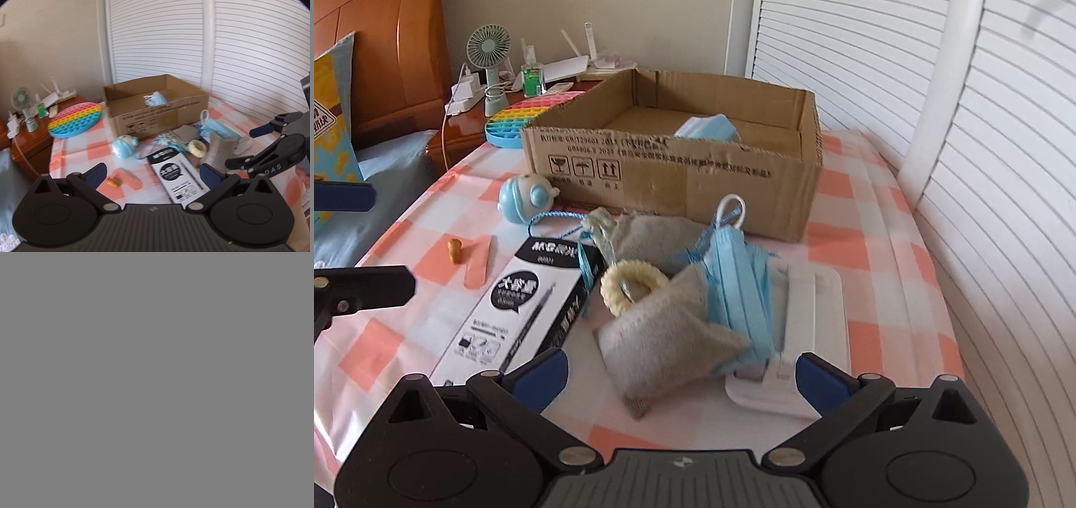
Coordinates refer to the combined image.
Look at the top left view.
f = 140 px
Query: How far from the camera would you say the blue round toy @ (124, 147) is, in cm? Number only.
Result: 27.2
Query: Measure how far the pink strip @ (128, 178) and the spot at (147, 45) are from each other. (Unit: cm) Number only.
Result: 71.0
Query: What's the 3D distance the spot at (95, 137) to the rainbow pop mat @ (75, 120), in cm? Number only.
Result: 12.0
Query: Quick check: how far is the black-and-white pen box @ (174, 172) from the blue round toy @ (124, 147), in cm? Number only.
Result: 10.6
Query: The spot at (233, 233) is how far from the camera, in cm? Number only.
Result: 3.8
Query: Is the black-and-white pen box @ (174, 172) more in the foreground than the rainbow pop mat @ (75, 120)? (yes/no)
Result: yes
Query: Which is at less depth: the pink strip @ (128, 178) or the spot at (95, 137)?
Result: pink strip @ (128, 178)
